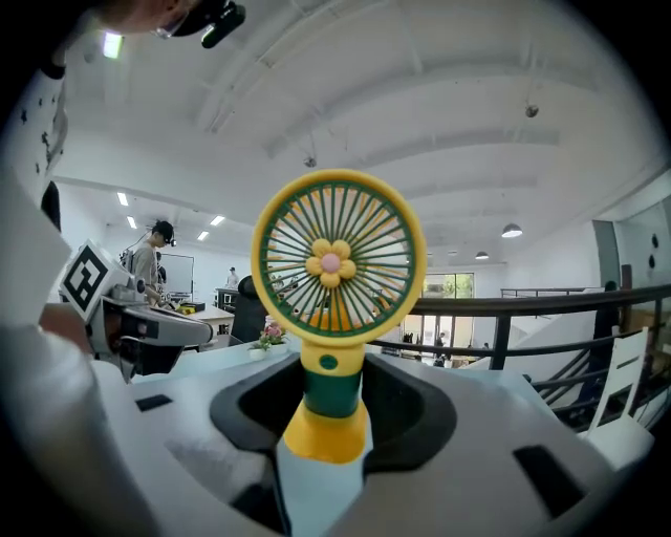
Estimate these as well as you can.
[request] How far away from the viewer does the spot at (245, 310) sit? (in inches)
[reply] 42.4
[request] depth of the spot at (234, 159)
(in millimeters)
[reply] 1943
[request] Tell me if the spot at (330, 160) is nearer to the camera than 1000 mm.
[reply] nope
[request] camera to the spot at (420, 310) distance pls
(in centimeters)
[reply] 64.7
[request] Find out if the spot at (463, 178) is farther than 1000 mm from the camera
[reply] yep
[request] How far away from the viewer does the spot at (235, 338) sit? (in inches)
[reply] 39.7
